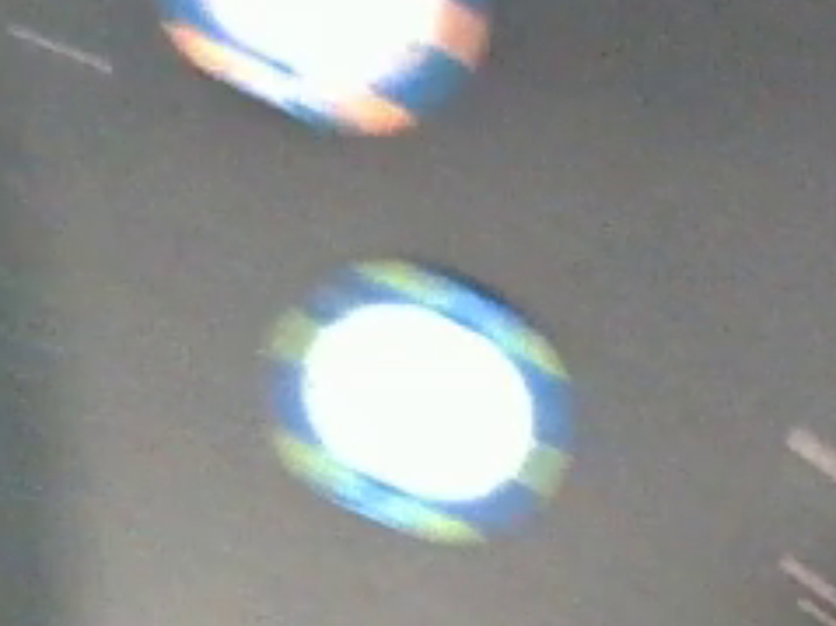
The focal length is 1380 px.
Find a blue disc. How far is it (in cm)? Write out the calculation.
Location: (414, 393)
Opposite edges: (273, 329), (561, 473)
Apparent span = sqrt((561 - 273)^2 + (473 - 329)^2) = 322 px
Physical span ≈ 5.1 cm
Distance = focal length * physical span / apparent span = 1380 * 5.1 / 322 = 21.9 cm
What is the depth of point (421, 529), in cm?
22.0
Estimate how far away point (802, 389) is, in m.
0.223
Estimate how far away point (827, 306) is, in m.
0.222
